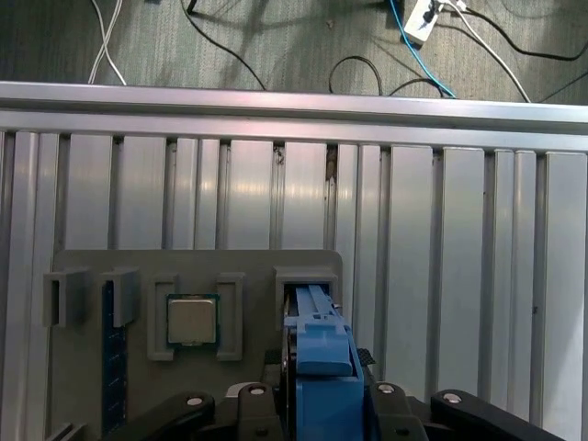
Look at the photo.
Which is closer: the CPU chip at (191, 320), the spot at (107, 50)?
CPU chip at (191, 320)
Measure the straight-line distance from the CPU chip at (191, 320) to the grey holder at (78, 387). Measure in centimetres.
9.8
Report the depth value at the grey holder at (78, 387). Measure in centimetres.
25.5
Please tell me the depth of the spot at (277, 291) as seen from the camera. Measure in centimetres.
22.8
